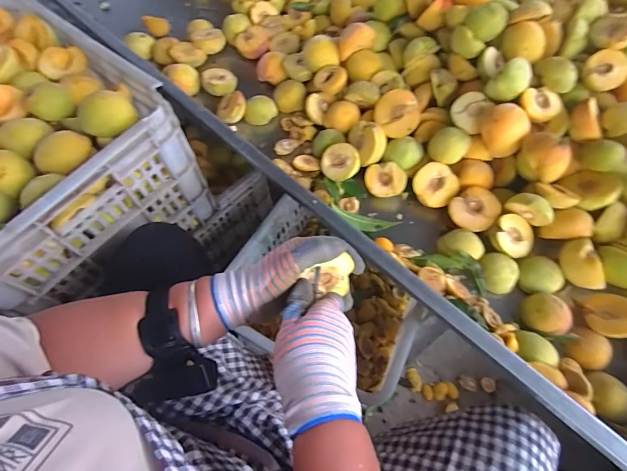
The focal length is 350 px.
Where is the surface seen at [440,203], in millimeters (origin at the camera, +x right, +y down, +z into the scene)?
(201, -51, 550)

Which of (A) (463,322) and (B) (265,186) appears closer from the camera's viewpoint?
(A) (463,322)

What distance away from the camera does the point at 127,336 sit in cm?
34.6

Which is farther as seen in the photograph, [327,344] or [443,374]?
[443,374]

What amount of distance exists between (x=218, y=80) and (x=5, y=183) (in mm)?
393

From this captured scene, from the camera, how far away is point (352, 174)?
0.581m

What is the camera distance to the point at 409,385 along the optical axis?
2.661ft

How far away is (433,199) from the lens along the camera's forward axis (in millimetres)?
552

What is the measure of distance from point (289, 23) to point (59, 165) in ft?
1.886

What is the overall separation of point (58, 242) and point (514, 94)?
0.663m

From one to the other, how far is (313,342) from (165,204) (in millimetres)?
415

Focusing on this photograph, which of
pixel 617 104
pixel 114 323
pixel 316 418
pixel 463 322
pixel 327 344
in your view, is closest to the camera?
pixel 316 418

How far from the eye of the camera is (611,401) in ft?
1.283

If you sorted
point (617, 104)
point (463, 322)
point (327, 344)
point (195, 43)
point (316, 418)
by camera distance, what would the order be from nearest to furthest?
point (316, 418), point (327, 344), point (463, 322), point (617, 104), point (195, 43)

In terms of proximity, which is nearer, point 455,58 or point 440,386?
point 455,58

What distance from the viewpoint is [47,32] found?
0.587 metres

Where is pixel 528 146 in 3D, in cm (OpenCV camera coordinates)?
(31.5, -13.0, 50.2)

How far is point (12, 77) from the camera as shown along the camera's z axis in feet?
1.784

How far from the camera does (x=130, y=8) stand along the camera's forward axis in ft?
2.938

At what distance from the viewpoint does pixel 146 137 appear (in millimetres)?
486

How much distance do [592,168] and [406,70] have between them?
34.2 cm

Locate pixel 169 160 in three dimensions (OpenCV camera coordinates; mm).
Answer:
(-216, -113, 549)

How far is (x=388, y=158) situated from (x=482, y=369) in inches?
22.25
